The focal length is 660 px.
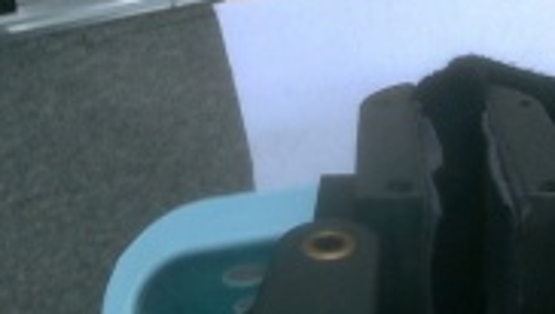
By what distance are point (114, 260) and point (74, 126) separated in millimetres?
235

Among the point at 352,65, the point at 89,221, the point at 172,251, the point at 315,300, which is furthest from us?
the point at 89,221

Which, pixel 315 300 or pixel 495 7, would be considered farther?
pixel 495 7

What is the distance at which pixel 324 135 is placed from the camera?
237mm

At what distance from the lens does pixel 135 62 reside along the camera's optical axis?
112.2 centimetres

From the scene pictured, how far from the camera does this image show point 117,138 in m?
1.052

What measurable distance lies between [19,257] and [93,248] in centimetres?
9.6

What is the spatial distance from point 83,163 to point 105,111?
93 millimetres

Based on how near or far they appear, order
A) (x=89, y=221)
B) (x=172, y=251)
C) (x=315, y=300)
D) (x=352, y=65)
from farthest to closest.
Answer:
(x=89, y=221) → (x=352, y=65) → (x=172, y=251) → (x=315, y=300)

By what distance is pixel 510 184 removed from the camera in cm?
8.0

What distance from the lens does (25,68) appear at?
1.130m

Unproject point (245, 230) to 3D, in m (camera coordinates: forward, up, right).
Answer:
(0.131, -0.014, -0.006)

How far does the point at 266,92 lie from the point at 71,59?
95.3 cm

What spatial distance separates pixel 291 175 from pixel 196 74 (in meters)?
0.892

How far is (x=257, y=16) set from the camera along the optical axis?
26.7 cm

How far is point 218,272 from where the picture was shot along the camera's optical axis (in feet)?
0.442

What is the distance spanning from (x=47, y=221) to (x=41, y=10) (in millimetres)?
384

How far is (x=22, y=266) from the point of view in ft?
3.162

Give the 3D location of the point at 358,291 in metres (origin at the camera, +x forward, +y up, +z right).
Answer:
(0.065, -0.013, 0.008)

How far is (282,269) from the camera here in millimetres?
69

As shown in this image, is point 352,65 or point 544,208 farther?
point 352,65

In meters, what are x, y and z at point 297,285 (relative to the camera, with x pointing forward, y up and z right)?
(0.067, -0.013, 0.002)
